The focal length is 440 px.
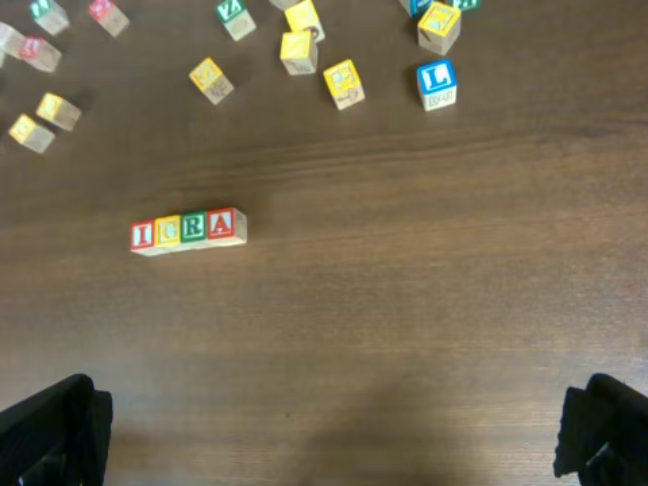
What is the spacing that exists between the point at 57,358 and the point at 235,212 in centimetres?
26.7

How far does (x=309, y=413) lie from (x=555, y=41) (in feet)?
1.39

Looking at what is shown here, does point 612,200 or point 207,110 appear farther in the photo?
point 207,110

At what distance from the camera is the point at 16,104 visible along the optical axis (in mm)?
588

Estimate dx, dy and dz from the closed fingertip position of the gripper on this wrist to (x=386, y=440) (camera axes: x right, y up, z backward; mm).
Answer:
(57, -137, -286)

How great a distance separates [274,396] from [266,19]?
0.42m

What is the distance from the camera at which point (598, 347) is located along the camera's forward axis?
1.170 feet

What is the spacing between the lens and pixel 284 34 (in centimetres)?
46.3

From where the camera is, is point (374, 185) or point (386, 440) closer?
point (386, 440)

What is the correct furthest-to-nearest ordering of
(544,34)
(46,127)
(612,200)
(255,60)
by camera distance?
1. (46,127)
2. (255,60)
3. (544,34)
4. (612,200)

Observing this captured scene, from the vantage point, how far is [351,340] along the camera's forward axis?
0.41 metres

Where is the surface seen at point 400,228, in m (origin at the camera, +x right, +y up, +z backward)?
(0.072, 0.013, -0.418)

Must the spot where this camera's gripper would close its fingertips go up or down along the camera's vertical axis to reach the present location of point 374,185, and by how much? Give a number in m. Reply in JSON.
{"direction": "up", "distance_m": 0.091}

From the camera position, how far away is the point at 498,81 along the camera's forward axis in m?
0.43

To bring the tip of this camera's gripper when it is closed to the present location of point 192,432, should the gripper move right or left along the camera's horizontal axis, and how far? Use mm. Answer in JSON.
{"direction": "left", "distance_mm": 126}

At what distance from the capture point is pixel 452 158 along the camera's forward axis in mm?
422

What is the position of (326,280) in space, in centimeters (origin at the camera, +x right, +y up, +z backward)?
(0.2, -3.6, -42.4)

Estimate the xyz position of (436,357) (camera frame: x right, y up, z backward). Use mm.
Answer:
(98, -100, -386)

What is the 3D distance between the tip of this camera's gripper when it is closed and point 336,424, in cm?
32.6

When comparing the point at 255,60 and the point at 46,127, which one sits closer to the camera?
the point at 255,60

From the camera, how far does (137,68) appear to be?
0.55 m

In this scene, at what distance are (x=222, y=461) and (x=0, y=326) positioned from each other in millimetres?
324

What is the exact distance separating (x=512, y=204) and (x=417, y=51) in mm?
188

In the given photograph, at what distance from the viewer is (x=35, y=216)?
20.99 inches

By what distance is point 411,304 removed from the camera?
1.315 feet

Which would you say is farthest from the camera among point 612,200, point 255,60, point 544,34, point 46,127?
point 46,127

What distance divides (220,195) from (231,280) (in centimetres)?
9.5
